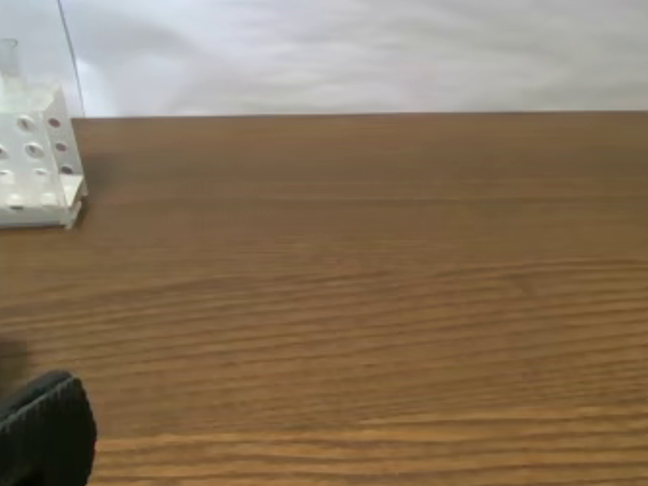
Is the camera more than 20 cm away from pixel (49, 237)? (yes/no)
Yes.
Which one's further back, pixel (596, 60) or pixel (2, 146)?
pixel (596, 60)
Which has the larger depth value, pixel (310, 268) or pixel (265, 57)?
pixel (265, 57)
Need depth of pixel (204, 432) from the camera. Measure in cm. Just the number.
31.2
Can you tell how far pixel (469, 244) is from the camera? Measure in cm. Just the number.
43.4
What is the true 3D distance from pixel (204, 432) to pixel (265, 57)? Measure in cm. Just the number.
38.8
